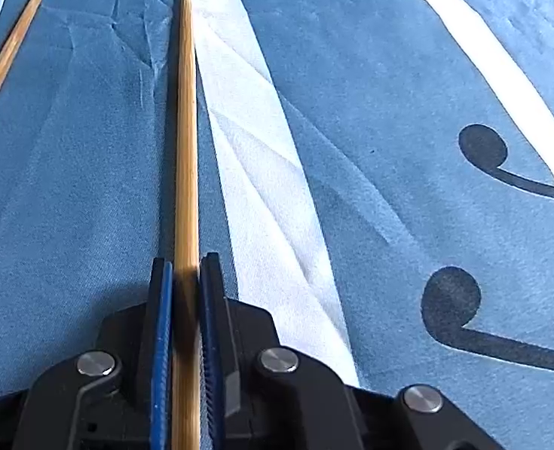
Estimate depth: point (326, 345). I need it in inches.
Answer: Depth: 4.9 in.
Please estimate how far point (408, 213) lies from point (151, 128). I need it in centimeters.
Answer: Straight line: 9.4 cm.
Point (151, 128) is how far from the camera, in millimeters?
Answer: Somewhere near 161 mm.
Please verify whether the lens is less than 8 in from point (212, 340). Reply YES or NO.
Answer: YES
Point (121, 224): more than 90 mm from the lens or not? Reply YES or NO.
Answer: YES
